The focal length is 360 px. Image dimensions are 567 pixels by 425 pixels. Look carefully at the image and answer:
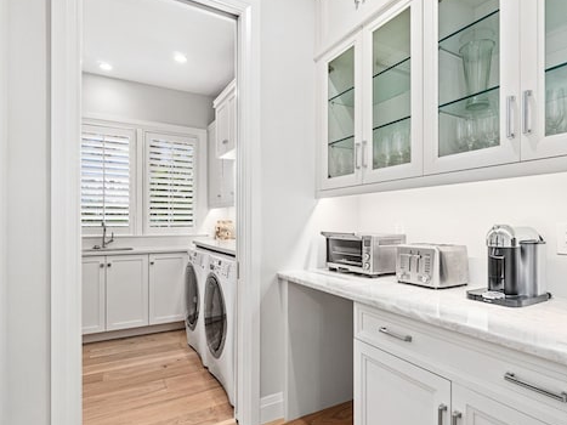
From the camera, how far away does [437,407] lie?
1.16m

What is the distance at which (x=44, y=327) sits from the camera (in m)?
1.57

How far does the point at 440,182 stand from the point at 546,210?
0.44 m

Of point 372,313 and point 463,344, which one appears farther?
point 372,313

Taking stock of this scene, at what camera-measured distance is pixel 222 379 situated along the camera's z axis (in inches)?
98.6

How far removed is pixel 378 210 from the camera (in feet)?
7.60

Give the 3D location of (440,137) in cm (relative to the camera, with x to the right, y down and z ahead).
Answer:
(69, -33, 154)

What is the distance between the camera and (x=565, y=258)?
4.47 feet

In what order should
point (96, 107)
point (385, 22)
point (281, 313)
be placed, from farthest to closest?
1. point (96, 107)
2. point (281, 313)
3. point (385, 22)

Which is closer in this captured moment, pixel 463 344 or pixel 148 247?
pixel 463 344

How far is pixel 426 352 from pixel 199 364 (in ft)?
7.52

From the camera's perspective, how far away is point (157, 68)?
12.7 feet

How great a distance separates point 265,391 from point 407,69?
6.25ft

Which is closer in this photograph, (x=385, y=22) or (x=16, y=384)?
(x=16, y=384)

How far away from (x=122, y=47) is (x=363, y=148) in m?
2.69

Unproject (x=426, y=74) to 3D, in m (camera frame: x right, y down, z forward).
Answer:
(0.64, -0.61, 1.57)

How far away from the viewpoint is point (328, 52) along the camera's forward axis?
2197 mm

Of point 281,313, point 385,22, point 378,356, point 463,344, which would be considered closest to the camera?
point 463,344

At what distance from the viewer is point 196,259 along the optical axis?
326 cm

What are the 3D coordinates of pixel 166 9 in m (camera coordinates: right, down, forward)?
(-0.88, -1.54, 2.83)

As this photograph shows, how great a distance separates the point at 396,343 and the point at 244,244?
102 cm

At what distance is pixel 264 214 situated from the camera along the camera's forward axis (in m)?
2.11

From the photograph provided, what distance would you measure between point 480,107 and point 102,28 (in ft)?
9.99
